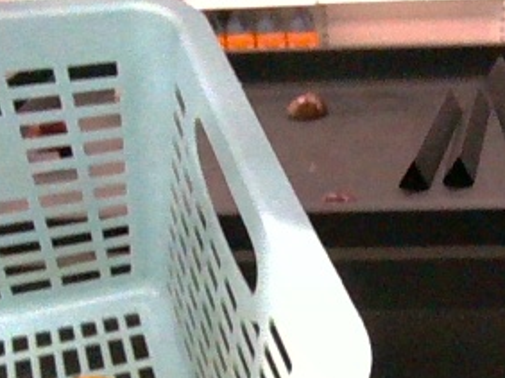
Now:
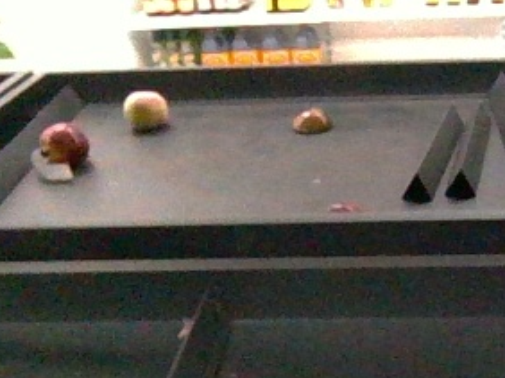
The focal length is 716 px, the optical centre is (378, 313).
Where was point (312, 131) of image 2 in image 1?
[307, 117]
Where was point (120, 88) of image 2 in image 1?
hidden
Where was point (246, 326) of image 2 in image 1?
hidden
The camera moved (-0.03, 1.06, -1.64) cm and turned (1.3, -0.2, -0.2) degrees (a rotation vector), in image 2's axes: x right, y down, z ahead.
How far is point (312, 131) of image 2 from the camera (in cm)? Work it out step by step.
Same point in image 1: (307, 117)
Lens distortion: small
Without the rotation = (307, 117) rotated by (-1.3, 0.2, 0.2) degrees = (311, 134)
Disparity in y = 134 - 131 = 3 px, too small to triangulate
Depth ~ 134.9 cm
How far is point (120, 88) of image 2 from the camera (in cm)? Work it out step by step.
Same point in image 1: hidden, so can't triangulate
Depth ~ 153.7 cm
